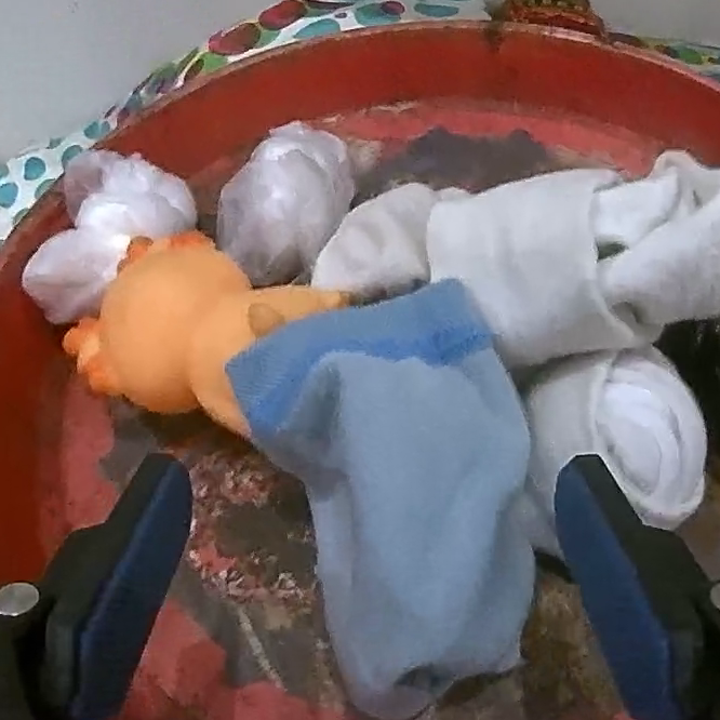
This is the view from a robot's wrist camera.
Looking at the light blue sock @ (395, 410), how wide is it? Measure in cm.
Approximately 5.0 cm
What distance is the light blue sock @ (395, 410) from the camera at? Measure in cm.
Approximately 13.6 cm
